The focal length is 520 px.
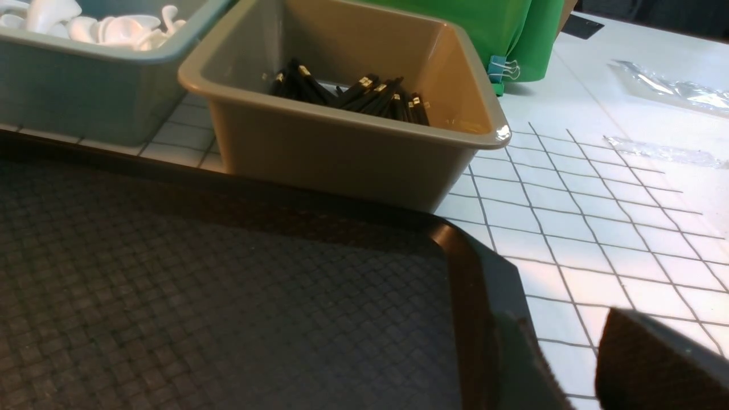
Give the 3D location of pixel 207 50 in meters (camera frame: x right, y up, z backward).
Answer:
(-0.122, 0.119, -0.377)

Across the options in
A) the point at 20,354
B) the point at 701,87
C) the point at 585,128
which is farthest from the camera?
the point at 701,87

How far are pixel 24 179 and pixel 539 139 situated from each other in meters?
0.49

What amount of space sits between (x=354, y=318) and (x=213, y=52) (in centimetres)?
22.1

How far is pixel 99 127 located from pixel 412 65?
33.3 cm

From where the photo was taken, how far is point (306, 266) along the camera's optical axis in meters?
0.34

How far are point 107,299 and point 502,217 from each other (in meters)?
0.30

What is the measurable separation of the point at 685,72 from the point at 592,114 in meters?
0.40

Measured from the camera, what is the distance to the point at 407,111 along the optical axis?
535mm

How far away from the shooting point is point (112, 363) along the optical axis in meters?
0.26

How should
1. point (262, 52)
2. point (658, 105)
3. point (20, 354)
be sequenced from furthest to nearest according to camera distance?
1. point (658, 105)
2. point (262, 52)
3. point (20, 354)

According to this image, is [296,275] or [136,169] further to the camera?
[136,169]

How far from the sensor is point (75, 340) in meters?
0.26

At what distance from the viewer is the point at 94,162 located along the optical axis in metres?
0.38

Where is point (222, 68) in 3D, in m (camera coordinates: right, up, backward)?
(-0.116, 0.112, -0.397)

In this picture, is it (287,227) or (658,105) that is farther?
(658,105)

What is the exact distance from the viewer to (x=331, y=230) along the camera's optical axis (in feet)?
1.22

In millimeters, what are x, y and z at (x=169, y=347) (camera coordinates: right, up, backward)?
(-106, -69, -269)

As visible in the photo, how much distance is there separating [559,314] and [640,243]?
0.15 meters

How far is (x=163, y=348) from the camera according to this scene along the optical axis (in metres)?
0.27

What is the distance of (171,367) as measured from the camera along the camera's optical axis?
25.9 centimetres

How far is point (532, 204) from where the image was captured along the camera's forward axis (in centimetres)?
47.2
